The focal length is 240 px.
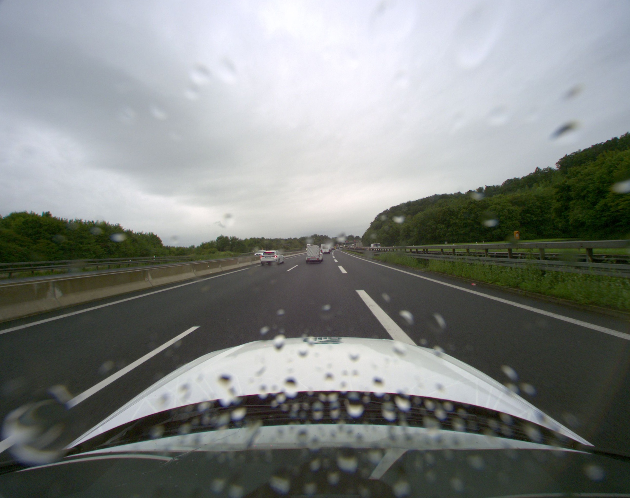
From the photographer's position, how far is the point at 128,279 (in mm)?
9193

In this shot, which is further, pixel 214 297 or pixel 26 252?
pixel 26 252

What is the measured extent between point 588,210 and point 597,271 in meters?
40.9

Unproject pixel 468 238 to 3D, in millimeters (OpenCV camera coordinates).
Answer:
(50306, -3054, 79817)

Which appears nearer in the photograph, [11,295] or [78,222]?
[11,295]

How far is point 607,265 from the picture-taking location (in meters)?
5.68

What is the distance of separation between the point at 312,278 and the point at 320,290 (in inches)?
147

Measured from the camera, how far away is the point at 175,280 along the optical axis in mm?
11920

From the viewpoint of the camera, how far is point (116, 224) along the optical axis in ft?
237

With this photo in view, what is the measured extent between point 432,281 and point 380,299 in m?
4.44

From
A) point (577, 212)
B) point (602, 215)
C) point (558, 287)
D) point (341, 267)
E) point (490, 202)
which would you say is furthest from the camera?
point (490, 202)

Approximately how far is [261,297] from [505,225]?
274 ft

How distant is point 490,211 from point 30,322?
9070 centimetres

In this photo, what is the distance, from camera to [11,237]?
41.8 meters

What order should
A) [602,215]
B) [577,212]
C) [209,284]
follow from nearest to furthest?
[209,284], [602,215], [577,212]

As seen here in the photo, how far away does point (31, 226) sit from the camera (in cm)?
4608

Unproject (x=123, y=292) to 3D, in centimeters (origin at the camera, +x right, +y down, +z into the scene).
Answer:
(-729, 166, 879)

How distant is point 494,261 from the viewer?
9608 millimetres

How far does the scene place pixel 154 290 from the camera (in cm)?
955

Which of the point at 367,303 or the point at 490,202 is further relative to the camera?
the point at 490,202

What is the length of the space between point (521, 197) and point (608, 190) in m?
48.2

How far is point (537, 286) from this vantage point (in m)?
7.16

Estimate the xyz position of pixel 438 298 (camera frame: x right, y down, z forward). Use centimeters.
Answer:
(347, 145, 686)
